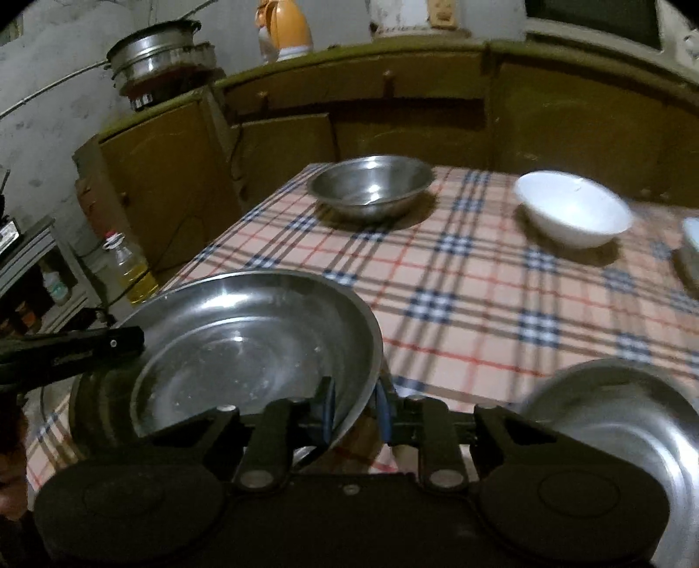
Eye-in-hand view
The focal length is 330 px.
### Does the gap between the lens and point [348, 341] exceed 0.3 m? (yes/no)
no

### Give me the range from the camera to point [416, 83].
54.3 cm

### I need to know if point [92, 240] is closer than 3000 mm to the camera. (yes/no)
yes

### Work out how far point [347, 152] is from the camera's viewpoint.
75.9 cm

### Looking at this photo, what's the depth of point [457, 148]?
62.5 cm

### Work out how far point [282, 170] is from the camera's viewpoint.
87.6 cm

